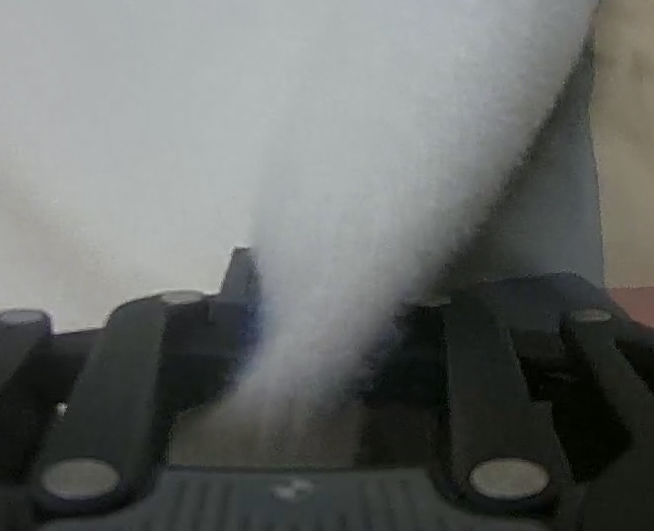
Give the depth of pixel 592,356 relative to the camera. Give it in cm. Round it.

8 centimeters.

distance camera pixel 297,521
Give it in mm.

About 59 millimeters.

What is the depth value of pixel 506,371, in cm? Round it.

Close to 8 centimeters.

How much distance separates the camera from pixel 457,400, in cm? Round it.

About 8 centimeters from the camera.

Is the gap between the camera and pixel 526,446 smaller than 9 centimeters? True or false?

true

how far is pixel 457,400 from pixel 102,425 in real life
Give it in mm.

Estimated: 36 millimeters.

